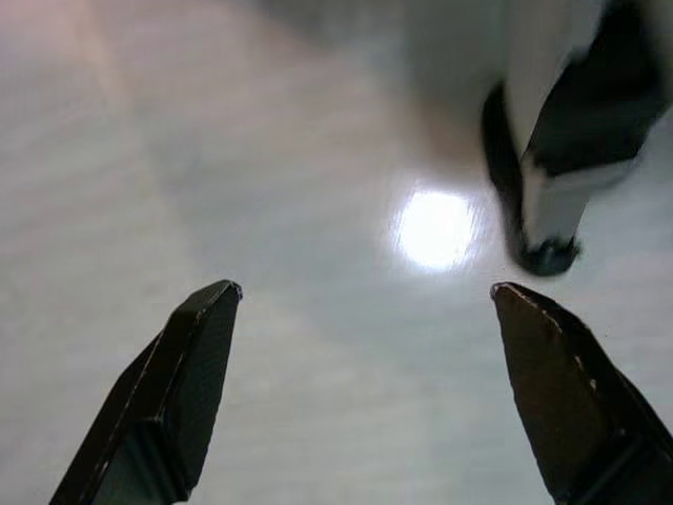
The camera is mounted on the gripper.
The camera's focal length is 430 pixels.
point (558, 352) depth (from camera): 0.080 m
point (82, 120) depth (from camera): 0.447 m
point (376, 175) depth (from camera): 0.428 m
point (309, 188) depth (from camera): 0.439 m
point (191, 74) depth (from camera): 0.417 m
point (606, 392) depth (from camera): 0.070 m
